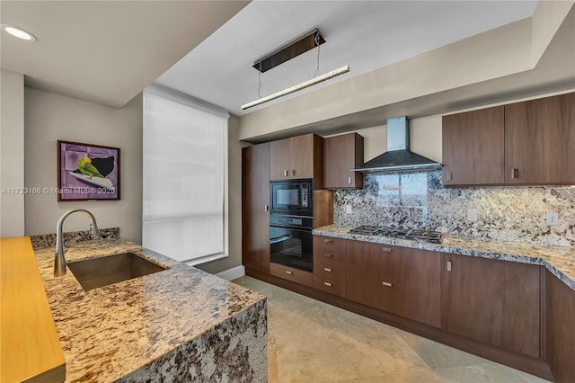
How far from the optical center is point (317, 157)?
122 inches

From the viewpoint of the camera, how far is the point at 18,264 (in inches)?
47.3

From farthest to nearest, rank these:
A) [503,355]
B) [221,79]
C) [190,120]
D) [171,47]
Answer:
[190,120]
[221,79]
[503,355]
[171,47]

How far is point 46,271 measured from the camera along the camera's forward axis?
1311 millimetres

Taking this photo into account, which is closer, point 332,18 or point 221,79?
point 332,18

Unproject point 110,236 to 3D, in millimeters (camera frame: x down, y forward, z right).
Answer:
(460, 2307, -1824)

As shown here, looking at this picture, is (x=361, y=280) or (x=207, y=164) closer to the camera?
(x=361, y=280)

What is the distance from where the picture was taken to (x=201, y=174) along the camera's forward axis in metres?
3.28

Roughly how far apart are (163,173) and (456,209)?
3.54m

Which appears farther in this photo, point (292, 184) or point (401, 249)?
point (292, 184)

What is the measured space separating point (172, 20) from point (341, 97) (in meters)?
1.89

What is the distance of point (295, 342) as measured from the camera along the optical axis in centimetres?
214

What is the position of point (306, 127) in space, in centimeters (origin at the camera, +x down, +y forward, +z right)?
(-89, 309, 27)

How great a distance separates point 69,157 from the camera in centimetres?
209

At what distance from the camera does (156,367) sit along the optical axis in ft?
2.03

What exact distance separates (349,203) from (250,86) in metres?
2.06

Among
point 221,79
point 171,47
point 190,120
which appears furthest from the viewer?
point 190,120

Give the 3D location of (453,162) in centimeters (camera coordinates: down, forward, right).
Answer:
(-30, 229, 170)

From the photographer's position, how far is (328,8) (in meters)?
1.59

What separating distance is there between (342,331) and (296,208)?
155cm

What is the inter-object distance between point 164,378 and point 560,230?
3.16 meters

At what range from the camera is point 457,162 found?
2.27m

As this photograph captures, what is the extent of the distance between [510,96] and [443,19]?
113 centimetres
